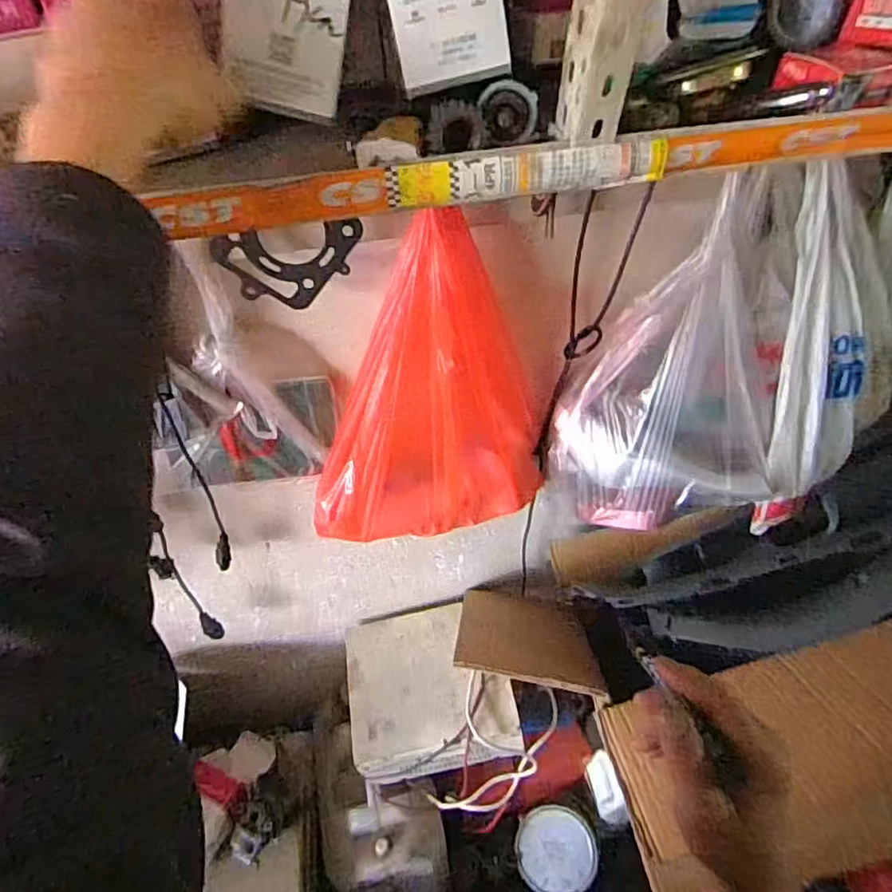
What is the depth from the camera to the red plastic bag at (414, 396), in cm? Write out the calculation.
Edge pixels: (458, 207), (344, 540)
Real size across the line of sight ~ 40.9 cm
Apparent size = sqrt((458 - 344)**2 + (540 - 207)**2) = 352 px
Focal length ~ 610 px
Depth = focal length * real size / apparent size = 610 * 40.9 / 352 = 70.9 cm
